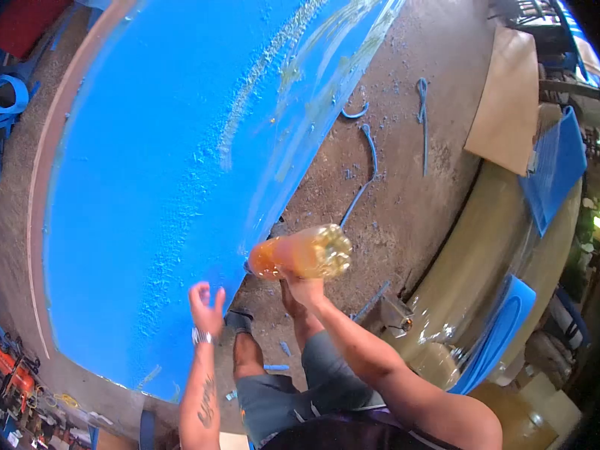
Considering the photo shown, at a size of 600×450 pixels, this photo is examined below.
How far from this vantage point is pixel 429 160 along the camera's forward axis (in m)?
1.077

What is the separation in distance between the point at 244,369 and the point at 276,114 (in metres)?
0.750

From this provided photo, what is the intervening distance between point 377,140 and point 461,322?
1.128 m

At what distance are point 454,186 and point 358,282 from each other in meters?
0.845

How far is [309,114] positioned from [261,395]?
72.6 centimetres

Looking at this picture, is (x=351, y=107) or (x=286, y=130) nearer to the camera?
(x=286, y=130)

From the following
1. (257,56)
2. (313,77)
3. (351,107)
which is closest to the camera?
(257,56)

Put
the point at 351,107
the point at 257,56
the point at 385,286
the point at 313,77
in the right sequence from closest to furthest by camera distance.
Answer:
1. the point at 257,56
2. the point at 313,77
3. the point at 351,107
4. the point at 385,286

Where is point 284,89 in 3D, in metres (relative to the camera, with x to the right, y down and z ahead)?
(-0.030, -0.302, 0.450)

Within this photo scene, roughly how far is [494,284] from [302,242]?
1.304 meters

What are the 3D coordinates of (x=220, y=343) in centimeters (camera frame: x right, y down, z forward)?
(-41.2, 63.5, 105.3)

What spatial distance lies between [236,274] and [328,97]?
1.602 feet

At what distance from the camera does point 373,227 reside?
42.68 inches

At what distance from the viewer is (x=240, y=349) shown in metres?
0.746

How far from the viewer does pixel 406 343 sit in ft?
3.966

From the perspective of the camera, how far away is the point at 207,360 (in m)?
0.368

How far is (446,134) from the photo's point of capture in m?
1.055

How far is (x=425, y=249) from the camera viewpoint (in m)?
1.254

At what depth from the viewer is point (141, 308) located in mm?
492

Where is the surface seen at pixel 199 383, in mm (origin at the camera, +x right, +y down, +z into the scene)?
(-180, 295, 321)

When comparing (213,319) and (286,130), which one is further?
(286,130)

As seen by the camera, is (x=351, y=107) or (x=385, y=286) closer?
(x=351, y=107)

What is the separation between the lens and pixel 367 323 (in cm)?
131.7
